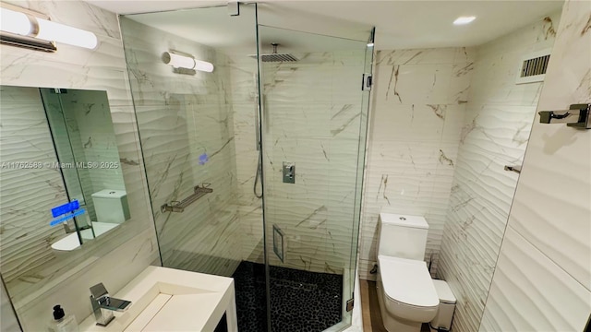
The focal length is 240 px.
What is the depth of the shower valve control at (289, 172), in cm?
225.4
